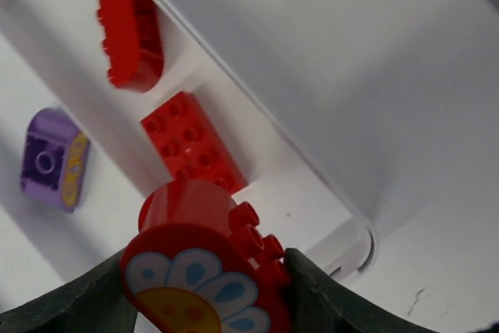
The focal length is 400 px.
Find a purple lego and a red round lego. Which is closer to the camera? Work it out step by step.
Purple lego: at (56, 148), depth ≈ 24.3 cm
Red round lego: at (203, 275), depth ≈ 11.7 cm
Depths: 11.7 < 24.3
Answer: red round lego
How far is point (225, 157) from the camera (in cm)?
22.2
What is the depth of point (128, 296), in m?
0.123
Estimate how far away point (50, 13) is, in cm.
24.8
